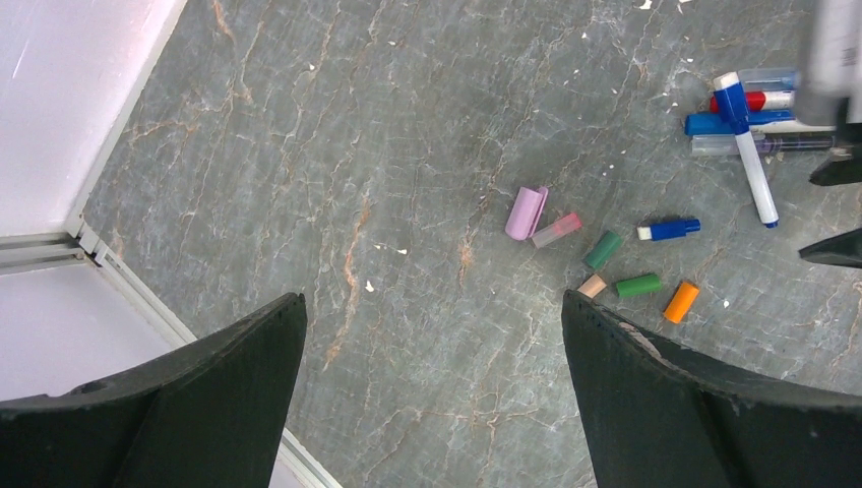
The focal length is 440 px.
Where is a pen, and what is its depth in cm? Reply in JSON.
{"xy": [728, 88], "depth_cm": 28.2}
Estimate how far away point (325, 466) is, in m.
0.442
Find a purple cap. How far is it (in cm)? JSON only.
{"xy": [531, 198], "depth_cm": 33.5}
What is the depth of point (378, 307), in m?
0.404
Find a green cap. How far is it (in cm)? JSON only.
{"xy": [609, 243], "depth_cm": 33.3}
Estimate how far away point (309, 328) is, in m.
0.428
